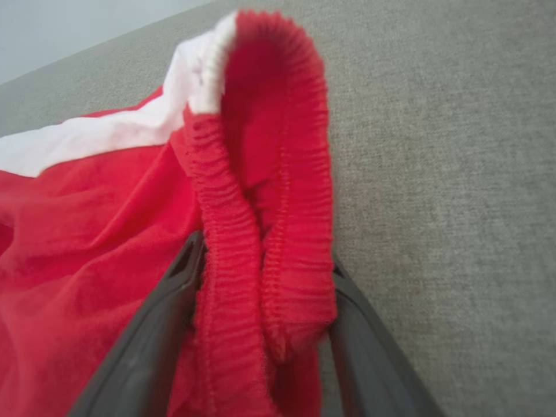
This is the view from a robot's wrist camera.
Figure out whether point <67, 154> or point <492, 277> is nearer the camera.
point <492, 277>
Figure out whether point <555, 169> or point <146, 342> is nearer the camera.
point <146, 342>
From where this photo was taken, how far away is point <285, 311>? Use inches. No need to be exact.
~3 inches
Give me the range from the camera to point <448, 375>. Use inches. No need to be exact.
~3 inches
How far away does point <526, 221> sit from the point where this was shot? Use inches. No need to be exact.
~3 inches
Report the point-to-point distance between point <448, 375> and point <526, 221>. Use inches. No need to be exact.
~2 inches
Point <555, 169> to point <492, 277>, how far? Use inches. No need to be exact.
~2 inches
